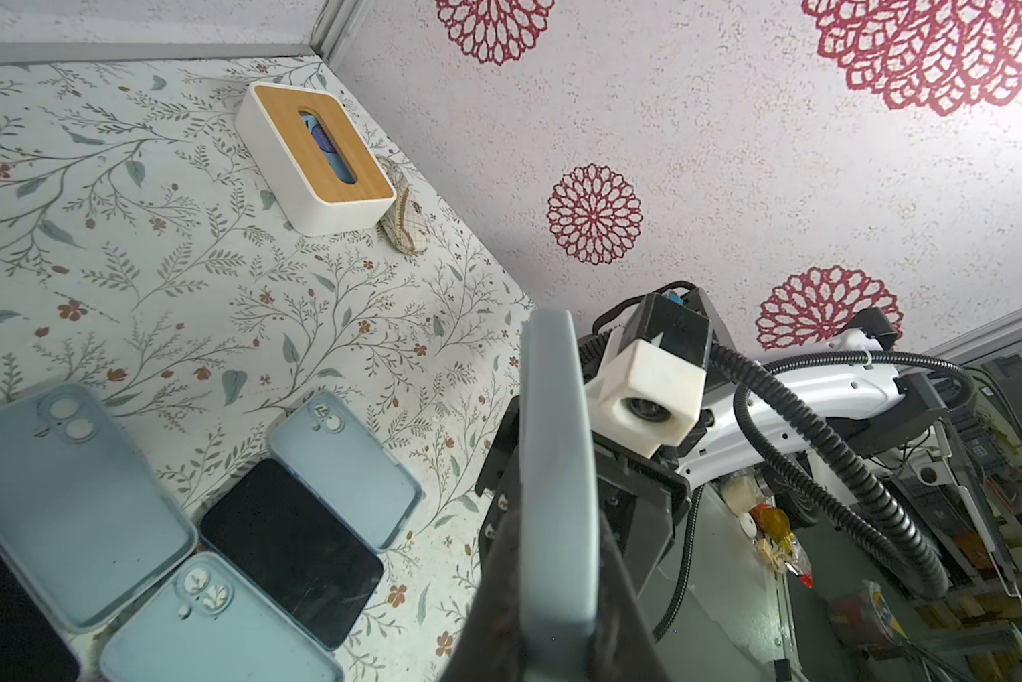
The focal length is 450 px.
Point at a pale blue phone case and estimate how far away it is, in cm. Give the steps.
Location: (324, 445)
Edge pixels: (293, 413), (402, 523)
Size in the image = √((402 − 293)² + (523 − 413)²) = 155 px
True size ≈ 14.8 cm
Distance = focal length × true size ÷ size in the image = 450 × 14.8 ÷ 155 = 43.0 cm
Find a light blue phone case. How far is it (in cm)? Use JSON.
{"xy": [61, 493], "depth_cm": 30.7}
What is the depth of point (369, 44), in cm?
79.9
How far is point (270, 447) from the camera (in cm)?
40.3
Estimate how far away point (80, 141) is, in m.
0.432
